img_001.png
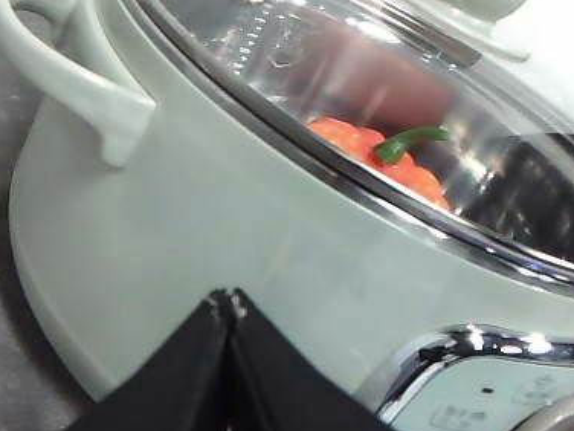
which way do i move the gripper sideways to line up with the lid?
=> right
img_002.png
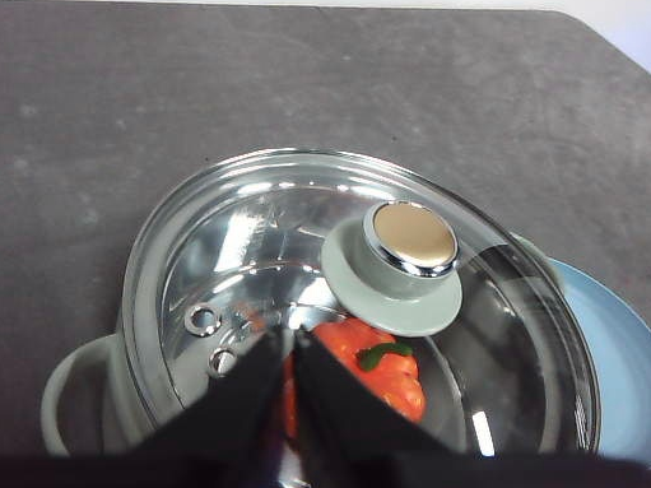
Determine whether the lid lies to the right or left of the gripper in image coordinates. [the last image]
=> left
